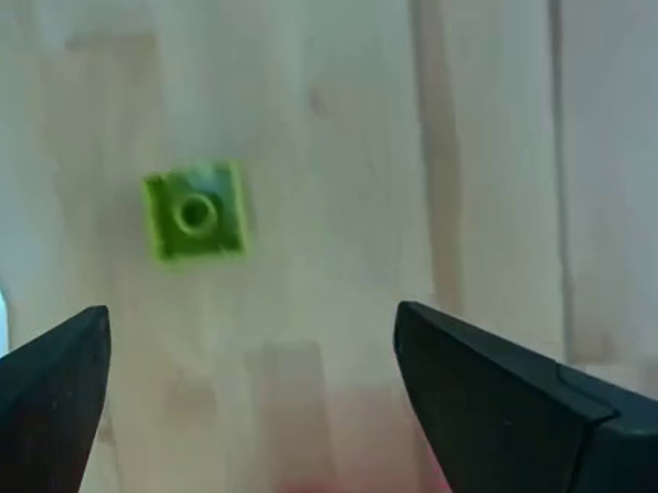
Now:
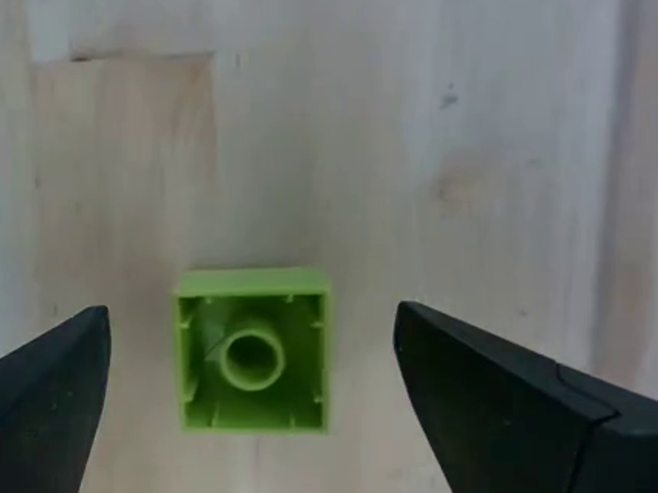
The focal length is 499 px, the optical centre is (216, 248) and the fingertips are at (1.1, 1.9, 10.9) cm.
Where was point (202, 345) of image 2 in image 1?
[165, 210]
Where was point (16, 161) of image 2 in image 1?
[37, 116]
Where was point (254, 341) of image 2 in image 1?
[196, 201]
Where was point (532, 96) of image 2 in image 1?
[354, 36]
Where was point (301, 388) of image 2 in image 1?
[225, 226]
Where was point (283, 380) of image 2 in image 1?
[217, 227]
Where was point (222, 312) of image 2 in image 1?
[174, 187]
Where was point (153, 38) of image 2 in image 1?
[115, 27]
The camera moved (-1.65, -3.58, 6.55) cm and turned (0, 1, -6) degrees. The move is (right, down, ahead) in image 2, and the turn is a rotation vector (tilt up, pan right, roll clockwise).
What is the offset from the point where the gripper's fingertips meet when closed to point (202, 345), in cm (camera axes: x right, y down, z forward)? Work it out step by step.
In image 1: (165, 210)
Lens distortion: small
Corrected for the turn = (165, 210) rotated by (0, -1, 6) degrees = (160, 204)
Disparity in y = 204 - 345 = -141 px
Pixels from centre = 204 - 248 = -44 px
Depth = (focal length × move down - pixels from centre × move ahead) / disparity = (499 × (-3.58) - (-44) × 6.55) / (-141) = (-1786.42 - (-288.2)) / (-141) = -1498.22 / (-141) = 10.6 cm
Right of the camera = (x - centre x) × depth / focal length = (202 - 216) × 10.6 / 499 = -0.3 cm
Down from the camera = (y - centre y) × depth / focal length = (345 - 248) × 10.6 / 499 = 2.1 cm
From the fingertips = (right, down, depth) - fingertips = (-0.3, 2.1, 10.6) - (1.1, 1.9, 10.9) = (-1.4, 0.2, -0.3) cm
Between the fingers? yes
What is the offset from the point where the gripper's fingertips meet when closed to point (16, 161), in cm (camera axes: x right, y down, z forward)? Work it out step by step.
In image 1: (37, 116)
Lens distortion: small
Corrected for the turn = (37, 116) rotated by (0, -1, 6) degrees = (42, 97)
Disparity in y = 97 - 161 = -64 px
Pixels from centre = 97 - 248 = -151 px
Depth = (focal length × move down - pixels from centre × move ahead) / disparity = (499 × (-3.58) - (-151) × 6.55) / (-64) = (-1786.42 - (-989.05)) / (-64) = -797.37 / (-64) = 12.5 cm
Right of the camera = (x - centre x) × depth / focal length = (16 - 216) × 12.5 / 499 = -5.0 cm
Down from the camera = (y - centre y) × depth / focal length = (161 - 248) × 12.5 / 499 = -2.2 cm
From the fingertips = (right, down, depth) - fingertips = (-5.0, -2.2, 12.5) - (1.1, 1.9, 10.9) = (-6.1, -4.1, 1.6) cm
Between the fingers? no
